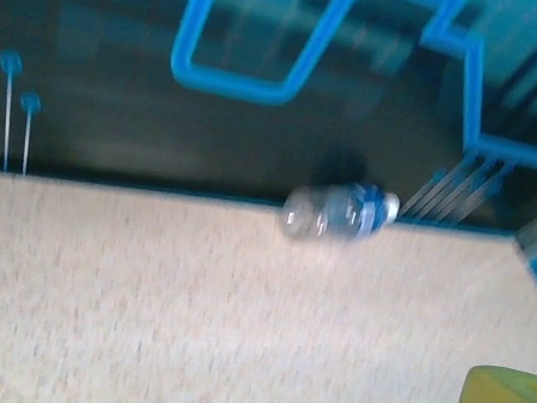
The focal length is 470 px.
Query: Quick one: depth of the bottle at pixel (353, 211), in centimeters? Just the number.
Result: 54.9
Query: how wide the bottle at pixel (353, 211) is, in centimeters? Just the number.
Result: 6.1
